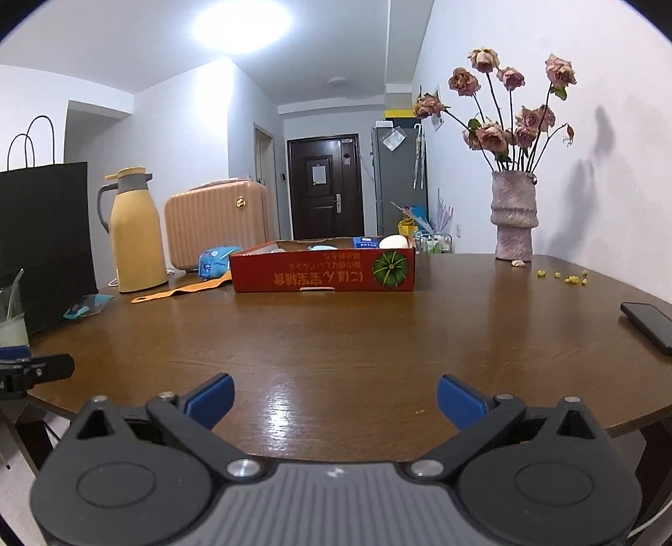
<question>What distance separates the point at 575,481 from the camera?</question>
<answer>41 mm.</answer>
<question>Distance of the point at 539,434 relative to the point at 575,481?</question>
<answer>19 mm.</answer>
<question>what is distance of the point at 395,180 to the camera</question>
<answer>3099 mm.</answer>
